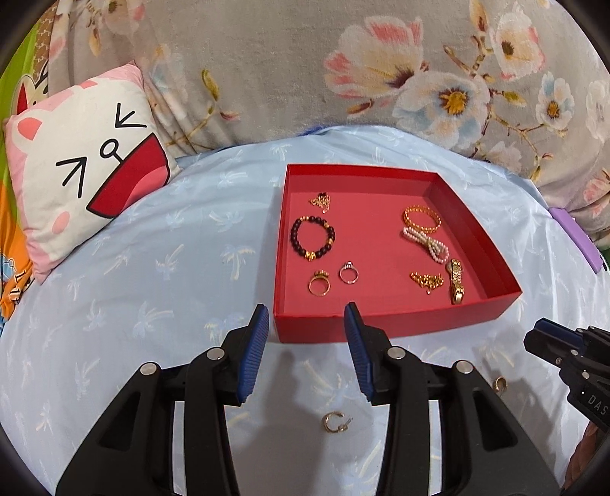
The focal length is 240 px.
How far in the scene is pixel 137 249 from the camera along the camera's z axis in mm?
261

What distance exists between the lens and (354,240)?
276 millimetres

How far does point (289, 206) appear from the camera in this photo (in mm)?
323

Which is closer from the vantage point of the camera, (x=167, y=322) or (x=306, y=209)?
(x=167, y=322)

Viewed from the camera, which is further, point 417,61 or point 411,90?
point 411,90

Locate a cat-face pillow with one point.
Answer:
(84, 172)

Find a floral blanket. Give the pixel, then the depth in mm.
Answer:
[343, 69], 320 mm

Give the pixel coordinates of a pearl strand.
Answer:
[425,244]

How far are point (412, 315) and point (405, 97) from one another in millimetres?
401

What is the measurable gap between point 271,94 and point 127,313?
41.9 centimetres

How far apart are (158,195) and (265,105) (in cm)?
25.8

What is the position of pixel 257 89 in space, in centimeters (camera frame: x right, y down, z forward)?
(-8.9, -29.5, 35.9)

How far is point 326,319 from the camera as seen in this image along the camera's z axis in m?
0.154

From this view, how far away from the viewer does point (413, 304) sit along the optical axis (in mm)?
212

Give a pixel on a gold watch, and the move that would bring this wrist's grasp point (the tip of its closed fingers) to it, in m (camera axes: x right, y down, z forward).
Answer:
(456, 281), offset (0.171, 0.003, 0.093)

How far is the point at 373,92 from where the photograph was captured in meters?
0.351

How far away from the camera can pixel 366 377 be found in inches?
2.75

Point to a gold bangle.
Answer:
(422, 219)

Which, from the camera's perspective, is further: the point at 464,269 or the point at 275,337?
the point at 464,269

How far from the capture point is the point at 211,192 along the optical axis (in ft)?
1.110

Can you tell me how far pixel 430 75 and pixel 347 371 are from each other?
0.477m

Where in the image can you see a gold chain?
(426,281)

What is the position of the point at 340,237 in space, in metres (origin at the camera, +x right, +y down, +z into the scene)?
(0.042, -0.013, 0.280)
